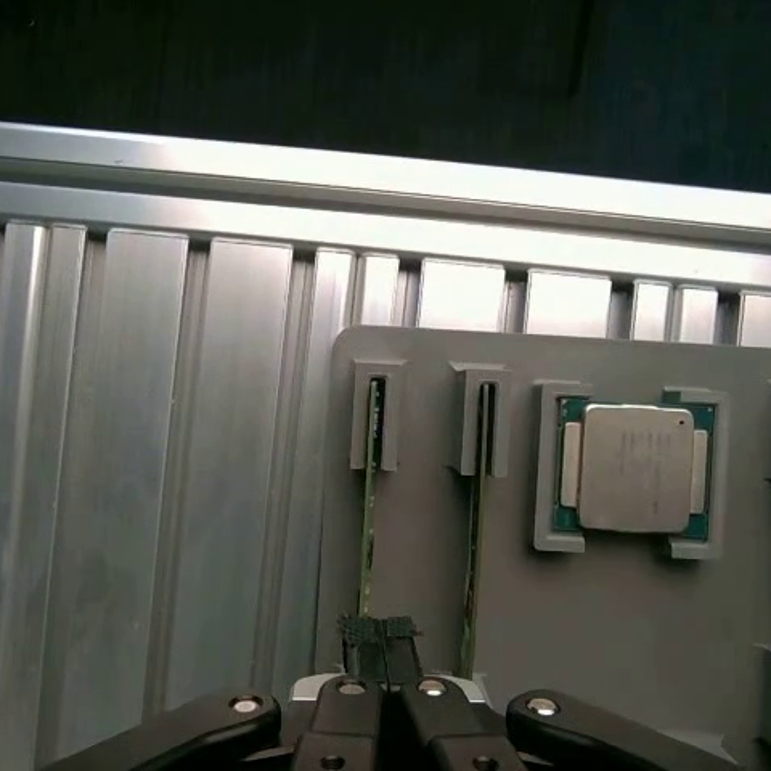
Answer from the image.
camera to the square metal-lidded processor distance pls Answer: Roughly 213mm.
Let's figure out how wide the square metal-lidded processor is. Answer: Roughly 37mm.
